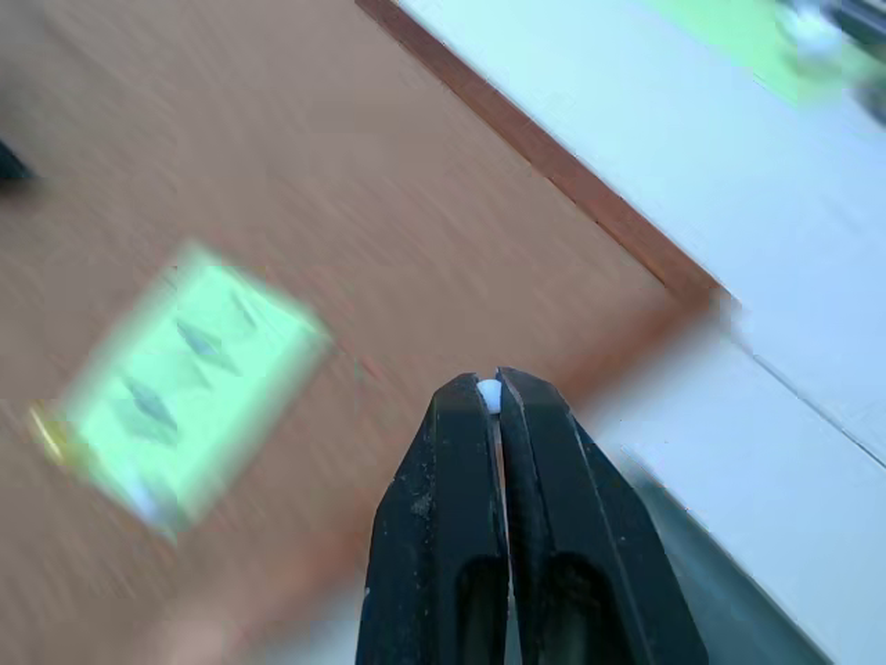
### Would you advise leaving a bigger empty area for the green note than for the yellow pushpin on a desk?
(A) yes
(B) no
A

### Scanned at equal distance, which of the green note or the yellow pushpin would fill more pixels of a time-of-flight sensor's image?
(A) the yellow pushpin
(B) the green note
B

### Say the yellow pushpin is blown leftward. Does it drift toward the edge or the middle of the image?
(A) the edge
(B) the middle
A

